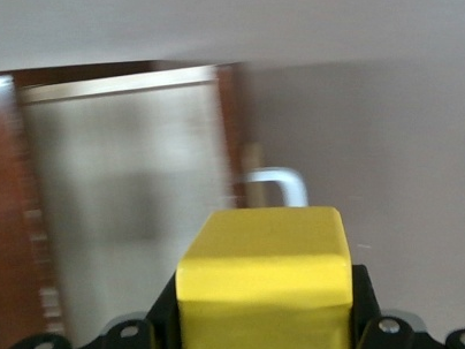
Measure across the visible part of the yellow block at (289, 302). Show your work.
True span ≈ 5.2 cm
Opposite edges: (177, 302), (352, 302)
Apparent span = 352 - 177 = 175 px
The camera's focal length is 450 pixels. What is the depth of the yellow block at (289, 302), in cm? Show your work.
Depth = focal length * true span / apparent span = 450 * 5.2 / 175 = 13.4 cm
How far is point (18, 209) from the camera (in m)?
0.257
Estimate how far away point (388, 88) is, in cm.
45.2
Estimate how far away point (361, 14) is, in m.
0.444
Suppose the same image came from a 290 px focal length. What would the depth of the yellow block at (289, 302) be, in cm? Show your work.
Depth = focal length * true span / apparent span = 290 * 5.2 / 175 = 8.6 cm
